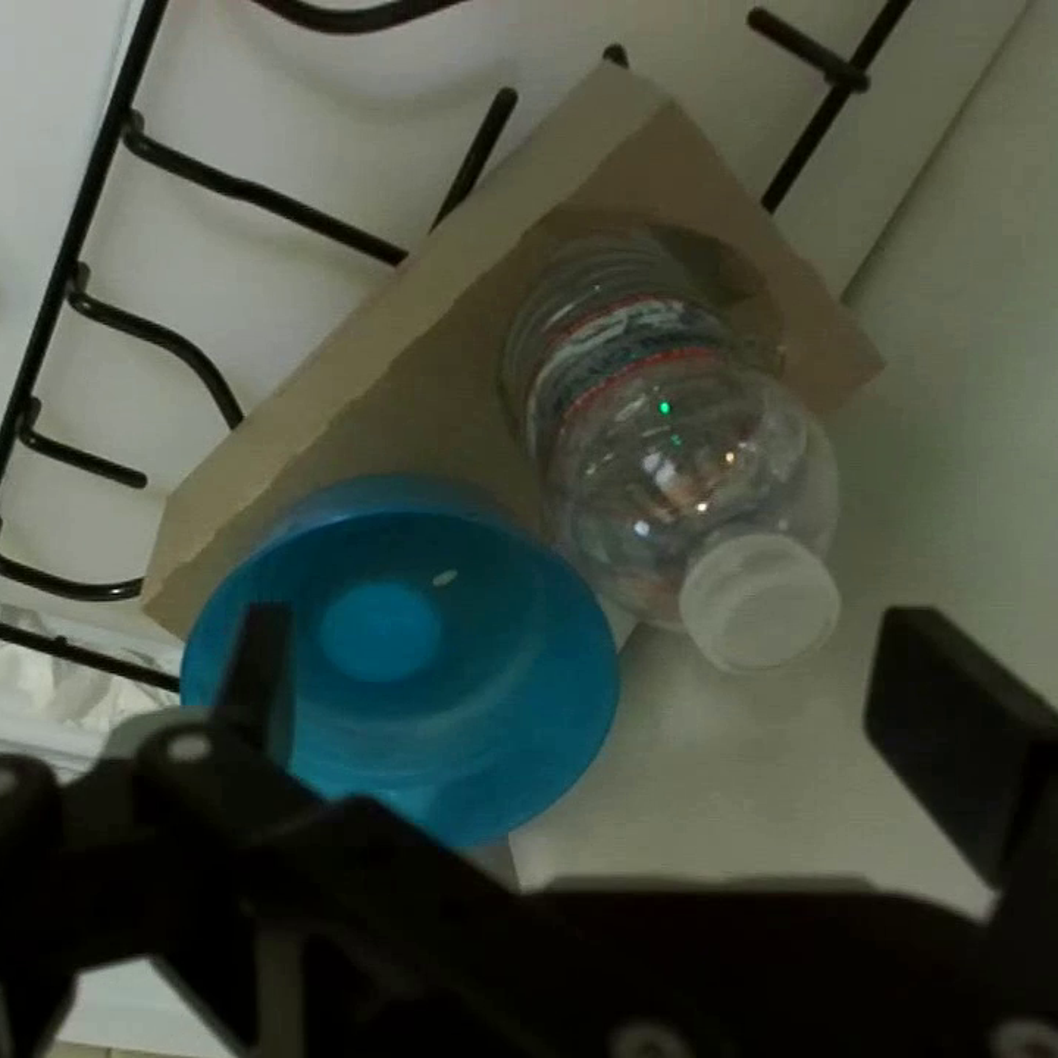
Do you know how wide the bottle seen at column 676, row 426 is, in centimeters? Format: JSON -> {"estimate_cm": 7}
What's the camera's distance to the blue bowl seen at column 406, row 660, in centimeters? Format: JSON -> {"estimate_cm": 35}
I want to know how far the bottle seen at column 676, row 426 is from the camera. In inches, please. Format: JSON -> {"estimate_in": 10}
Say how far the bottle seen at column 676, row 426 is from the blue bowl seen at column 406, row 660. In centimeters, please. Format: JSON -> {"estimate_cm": 13}
